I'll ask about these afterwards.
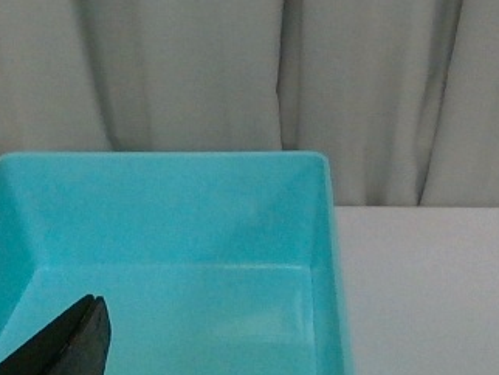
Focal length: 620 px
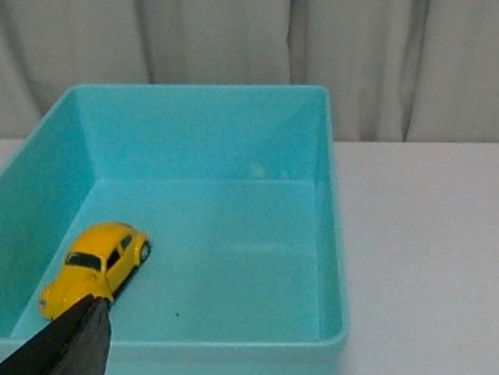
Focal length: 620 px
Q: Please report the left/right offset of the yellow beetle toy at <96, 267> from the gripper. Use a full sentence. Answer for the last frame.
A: The arm's lateral step to align the jaws with the yellow beetle toy at <96, 267> is 5.7 in to the left.
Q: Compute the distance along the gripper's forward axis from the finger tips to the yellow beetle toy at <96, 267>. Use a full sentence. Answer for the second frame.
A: The approach-axis offset between the TCP and the yellow beetle toy at <96, 267> is 10.4 in.
